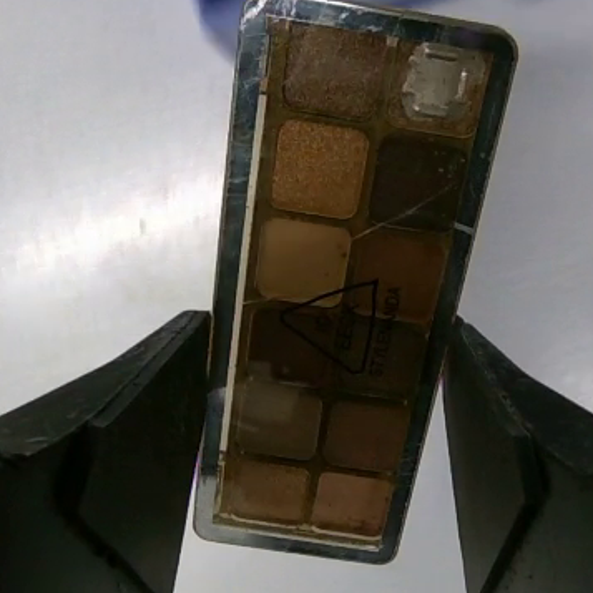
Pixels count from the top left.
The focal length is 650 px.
Q1. What is the Euclidean distance from the gripper fingertips to the long brown eyeshadow palette near x=364, y=125, in centimeters? Number only.
A1. 4.9

